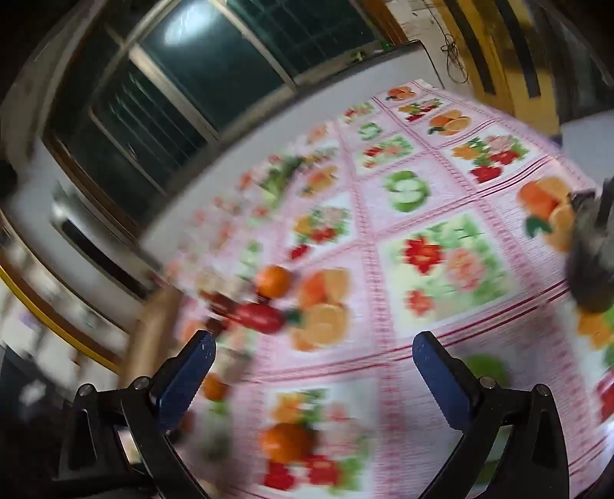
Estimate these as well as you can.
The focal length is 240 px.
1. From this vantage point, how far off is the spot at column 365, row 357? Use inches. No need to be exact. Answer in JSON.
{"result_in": 7}
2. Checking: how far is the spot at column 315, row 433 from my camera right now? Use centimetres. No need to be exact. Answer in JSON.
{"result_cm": 15}
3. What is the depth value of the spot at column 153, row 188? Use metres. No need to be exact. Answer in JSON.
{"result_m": 1.58}
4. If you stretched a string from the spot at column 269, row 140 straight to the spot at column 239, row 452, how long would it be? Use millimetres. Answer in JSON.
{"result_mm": 1434}
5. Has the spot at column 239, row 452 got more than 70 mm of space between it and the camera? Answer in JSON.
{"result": true}
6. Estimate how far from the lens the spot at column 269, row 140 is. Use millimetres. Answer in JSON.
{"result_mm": 1253}
